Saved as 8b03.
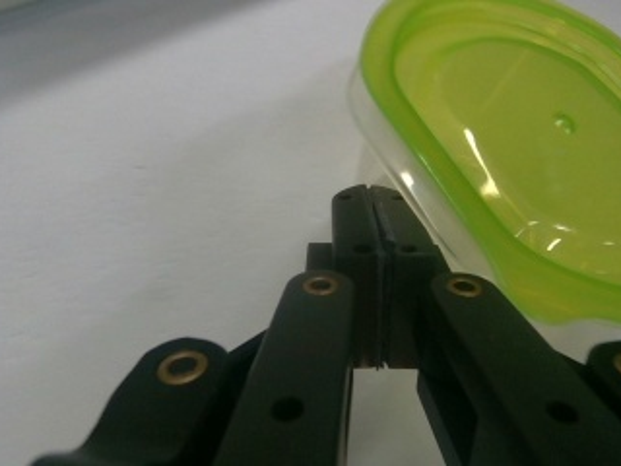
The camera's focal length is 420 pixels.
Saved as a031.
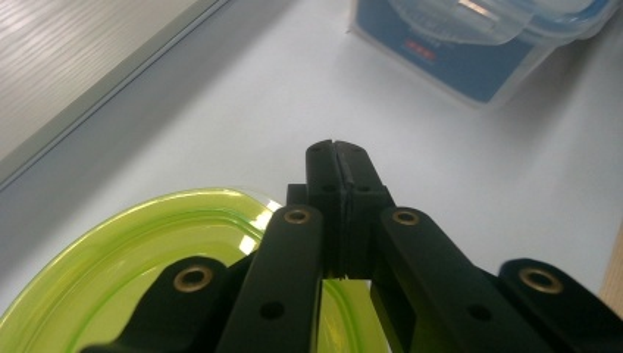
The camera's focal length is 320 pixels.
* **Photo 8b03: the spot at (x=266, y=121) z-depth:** 169 millimetres.
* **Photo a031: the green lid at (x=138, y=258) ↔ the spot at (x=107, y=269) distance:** 12 millimetres.
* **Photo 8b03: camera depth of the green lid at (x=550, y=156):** 171 millimetres.
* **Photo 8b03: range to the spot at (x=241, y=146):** 163 millimetres.
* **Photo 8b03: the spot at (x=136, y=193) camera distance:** 150 millimetres.
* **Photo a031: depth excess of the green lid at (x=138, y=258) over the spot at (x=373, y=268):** 53 millimetres.
